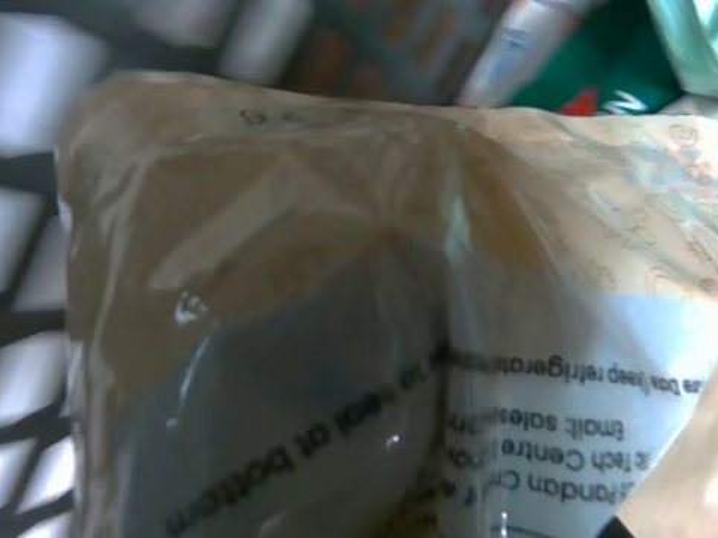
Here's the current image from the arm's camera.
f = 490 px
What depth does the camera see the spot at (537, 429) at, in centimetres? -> approx. 5.9 centimetres
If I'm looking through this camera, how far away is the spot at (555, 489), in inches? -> approx. 2.3 inches
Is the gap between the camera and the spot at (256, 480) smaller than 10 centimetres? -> yes
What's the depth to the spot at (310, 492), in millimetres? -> approx. 56 millimetres
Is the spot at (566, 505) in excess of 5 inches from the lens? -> no
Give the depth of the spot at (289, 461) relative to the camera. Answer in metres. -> approx. 0.056 metres
